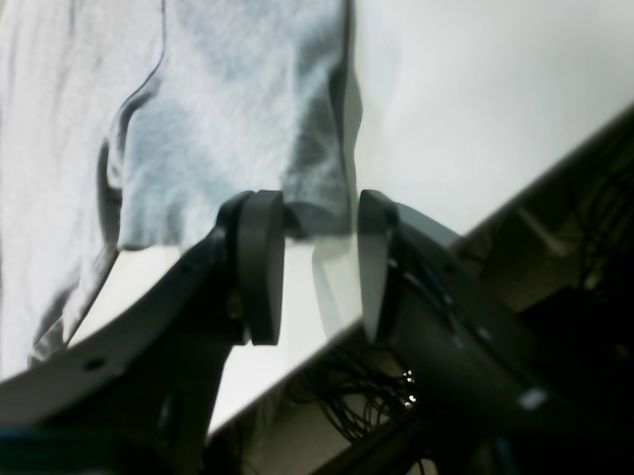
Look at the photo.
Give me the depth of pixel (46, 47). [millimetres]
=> It's 345 mm away.
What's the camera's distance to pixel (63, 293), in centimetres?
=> Approximately 27.4 cm.
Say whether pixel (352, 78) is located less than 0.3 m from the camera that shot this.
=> yes
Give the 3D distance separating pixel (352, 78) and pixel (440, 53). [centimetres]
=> It comes to 3.2 cm.
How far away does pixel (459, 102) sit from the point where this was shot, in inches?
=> It's roughly 4.2 in from the lens.
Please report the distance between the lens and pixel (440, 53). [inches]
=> 4.3 in.
